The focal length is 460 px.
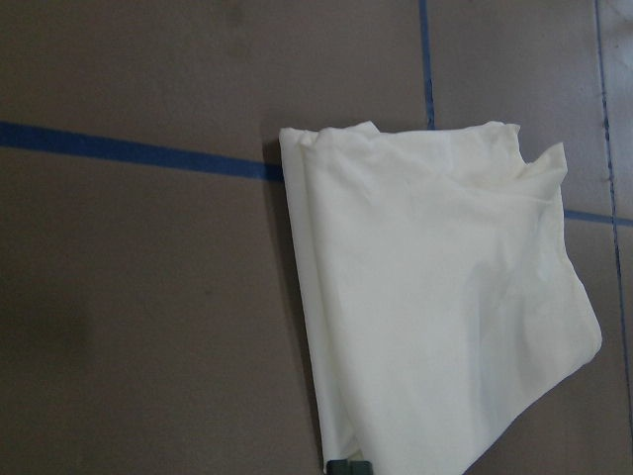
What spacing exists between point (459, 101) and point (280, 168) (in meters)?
0.217

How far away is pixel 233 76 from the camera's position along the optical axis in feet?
0.871

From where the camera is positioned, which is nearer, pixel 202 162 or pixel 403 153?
pixel 202 162

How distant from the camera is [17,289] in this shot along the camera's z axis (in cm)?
19.0

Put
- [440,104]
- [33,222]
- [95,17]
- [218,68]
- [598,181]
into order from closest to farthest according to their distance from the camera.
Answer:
[33,222] < [95,17] < [218,68] < [440,104] < [598,181]

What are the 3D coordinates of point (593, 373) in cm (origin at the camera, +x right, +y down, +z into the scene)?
(32.9, 15.8, 54.4)

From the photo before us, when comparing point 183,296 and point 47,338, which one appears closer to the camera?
point 47,338

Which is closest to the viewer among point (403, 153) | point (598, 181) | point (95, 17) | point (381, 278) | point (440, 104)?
point (95, 17)

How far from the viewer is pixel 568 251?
52.3 centimetres

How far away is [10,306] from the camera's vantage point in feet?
0.617

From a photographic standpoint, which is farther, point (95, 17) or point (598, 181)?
point (598, 181)

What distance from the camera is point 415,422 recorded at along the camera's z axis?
29.4 centimetres

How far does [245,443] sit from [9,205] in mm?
164

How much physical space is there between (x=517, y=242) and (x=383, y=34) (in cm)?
20.3

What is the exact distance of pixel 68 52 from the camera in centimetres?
21.1

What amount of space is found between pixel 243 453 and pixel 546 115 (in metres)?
0.484

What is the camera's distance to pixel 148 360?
0.724ft

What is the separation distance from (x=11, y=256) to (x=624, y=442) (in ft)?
2.312

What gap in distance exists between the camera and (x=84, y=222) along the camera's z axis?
0.209 m

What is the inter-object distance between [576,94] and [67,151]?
0.601m

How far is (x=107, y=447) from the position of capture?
207 millimetres

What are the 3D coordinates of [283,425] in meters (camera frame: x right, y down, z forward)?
(-0.019, 0.107, 0.266)

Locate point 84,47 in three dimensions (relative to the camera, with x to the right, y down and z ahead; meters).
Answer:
(-0.109, -0.091, 0.215)
